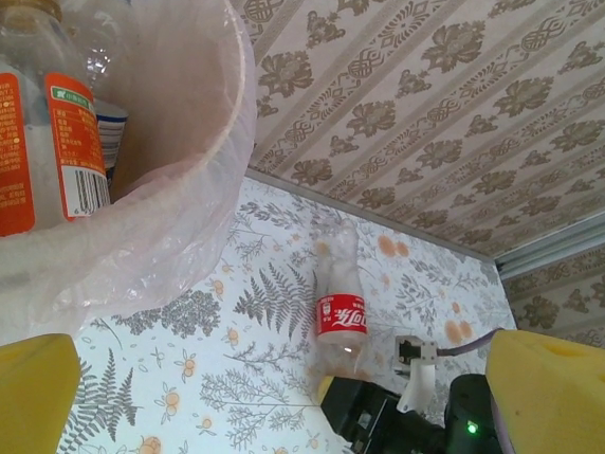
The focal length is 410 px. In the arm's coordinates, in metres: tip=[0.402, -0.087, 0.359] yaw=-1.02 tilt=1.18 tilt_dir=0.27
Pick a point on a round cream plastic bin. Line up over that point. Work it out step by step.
Round cream plastic bin: at (239, 62)
Spot straight below the gripper: below the image
Offset right in the image ≈ 0.001 m
Offset up in the image ≈ 0.155 m
Image right, in the arm's axes = (cos(yaw), sin(yaw)) = (cos(-1.02), sin(-1.02)) = (0.523, -0.852)
Image up, in the arm's axes = (-sin(yaw), cos(yaw)) = (0.852, 0.523)
Move = offset right · image right + offset up · image up = 0.001 · (0.523, -0.852) + 0.155 · (0.852, 0.523) = (0.133, 0.080) m
Target = tip + move = (0.402, -0.087) + (0.133, 0.080) = (0.535, -0.007) m
Length of the move = √(0.133² + 0.080²) = 0.155 m
Lined up already (within 0.02 m)? 0.155 ≥ 0.02, so no
